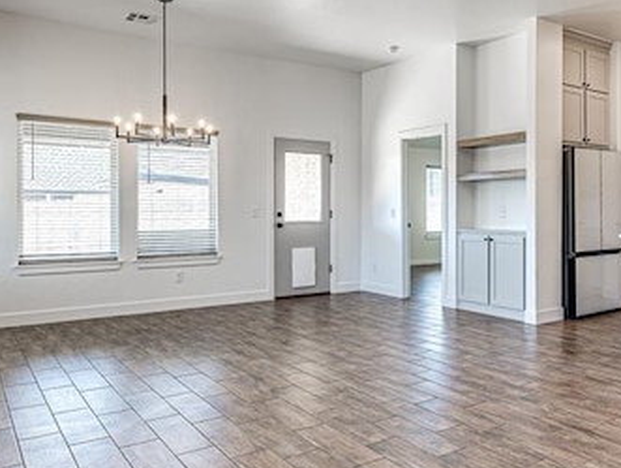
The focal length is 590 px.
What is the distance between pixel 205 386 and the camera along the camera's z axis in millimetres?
4295

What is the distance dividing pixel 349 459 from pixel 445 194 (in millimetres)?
4571

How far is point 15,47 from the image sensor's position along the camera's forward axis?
6.68m

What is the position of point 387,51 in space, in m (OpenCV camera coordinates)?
(0.99, -2.29, 7.33)

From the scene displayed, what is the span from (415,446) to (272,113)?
5.77 metres

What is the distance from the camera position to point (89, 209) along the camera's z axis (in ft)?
23.3

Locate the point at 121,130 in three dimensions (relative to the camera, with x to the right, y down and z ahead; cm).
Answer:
(-191, -108, 662)

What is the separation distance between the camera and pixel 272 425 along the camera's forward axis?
3448 mm

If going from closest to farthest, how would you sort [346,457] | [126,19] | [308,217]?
[346,457]
[126,19]
[308,217]

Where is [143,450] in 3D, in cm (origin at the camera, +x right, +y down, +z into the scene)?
(-81, 109, 324)

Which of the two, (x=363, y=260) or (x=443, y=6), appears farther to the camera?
(x=363, y=260)

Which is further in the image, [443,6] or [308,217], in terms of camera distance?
[308,217]

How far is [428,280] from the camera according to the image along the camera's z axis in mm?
9754

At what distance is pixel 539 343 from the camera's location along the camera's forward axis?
5.04 meters

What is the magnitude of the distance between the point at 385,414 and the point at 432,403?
0.34m

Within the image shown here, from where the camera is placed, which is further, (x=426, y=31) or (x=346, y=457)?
(x=426, y=31)

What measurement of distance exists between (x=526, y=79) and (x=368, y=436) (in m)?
4.53

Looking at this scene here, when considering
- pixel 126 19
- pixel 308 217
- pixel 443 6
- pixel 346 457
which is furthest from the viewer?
pixel 308 217

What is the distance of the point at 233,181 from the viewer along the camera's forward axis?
25.6ft

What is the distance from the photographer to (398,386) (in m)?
4.03

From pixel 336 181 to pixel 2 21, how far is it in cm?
416

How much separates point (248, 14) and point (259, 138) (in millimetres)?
2076

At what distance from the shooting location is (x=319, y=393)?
3980 mm
